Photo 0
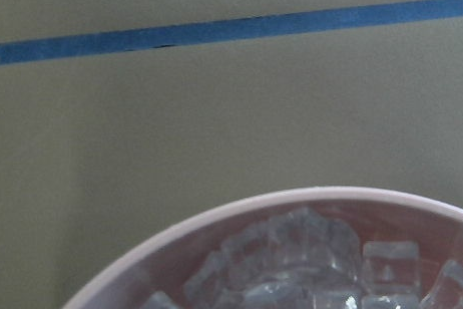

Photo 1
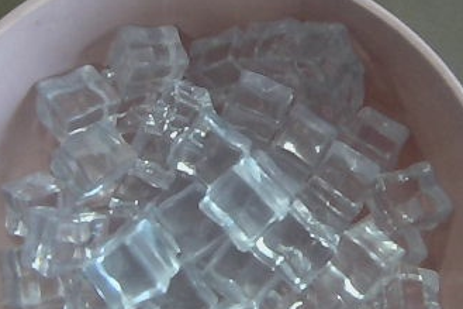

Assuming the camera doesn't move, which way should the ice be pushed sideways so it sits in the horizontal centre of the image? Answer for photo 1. Right.
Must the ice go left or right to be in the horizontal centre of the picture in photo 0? Left.
